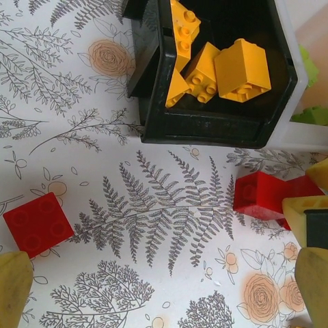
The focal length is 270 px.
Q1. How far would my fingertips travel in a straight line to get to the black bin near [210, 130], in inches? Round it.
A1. 6

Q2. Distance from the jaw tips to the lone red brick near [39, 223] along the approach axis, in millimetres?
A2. 59

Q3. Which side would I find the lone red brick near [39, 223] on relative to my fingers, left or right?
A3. left

